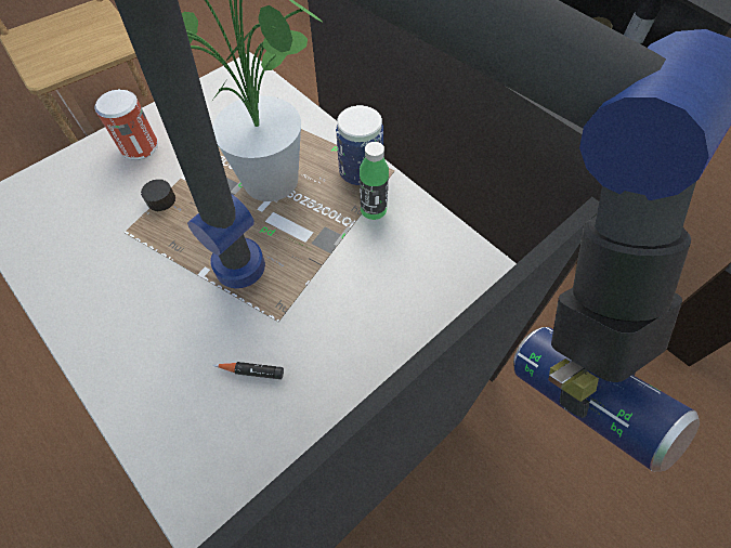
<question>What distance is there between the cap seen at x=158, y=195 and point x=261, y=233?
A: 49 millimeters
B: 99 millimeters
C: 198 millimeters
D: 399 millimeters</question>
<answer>C</answer>
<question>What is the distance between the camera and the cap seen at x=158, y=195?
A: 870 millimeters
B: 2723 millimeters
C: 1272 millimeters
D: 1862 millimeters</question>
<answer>A</answer>
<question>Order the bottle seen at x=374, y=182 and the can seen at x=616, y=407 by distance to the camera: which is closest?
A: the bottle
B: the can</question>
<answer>B</answer>
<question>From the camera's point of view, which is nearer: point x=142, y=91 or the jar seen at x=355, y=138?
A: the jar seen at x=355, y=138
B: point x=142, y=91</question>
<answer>A</answer>
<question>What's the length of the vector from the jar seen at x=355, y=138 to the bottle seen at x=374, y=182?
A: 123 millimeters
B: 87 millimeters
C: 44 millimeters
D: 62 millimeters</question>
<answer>B</answer>
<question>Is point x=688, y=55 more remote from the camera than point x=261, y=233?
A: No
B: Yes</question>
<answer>A</answer>
